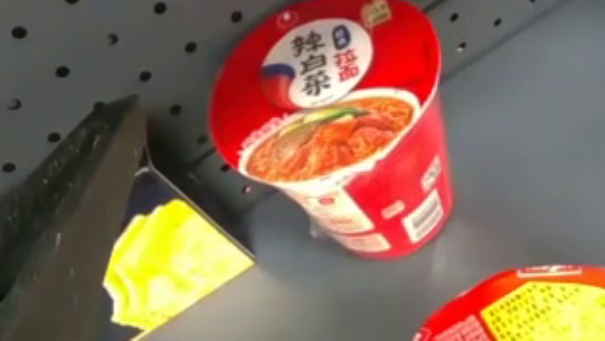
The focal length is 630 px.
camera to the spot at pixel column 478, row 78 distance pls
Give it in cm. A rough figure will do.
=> 37 cm
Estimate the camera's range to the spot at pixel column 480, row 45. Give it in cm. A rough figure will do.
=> 37 cm
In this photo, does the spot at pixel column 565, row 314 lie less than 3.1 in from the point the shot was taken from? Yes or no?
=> no
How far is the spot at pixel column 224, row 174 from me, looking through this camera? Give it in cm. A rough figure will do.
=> 35 cm
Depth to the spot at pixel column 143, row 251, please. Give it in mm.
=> 307 mm
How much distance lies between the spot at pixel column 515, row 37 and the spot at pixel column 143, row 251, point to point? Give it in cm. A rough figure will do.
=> 24 cm
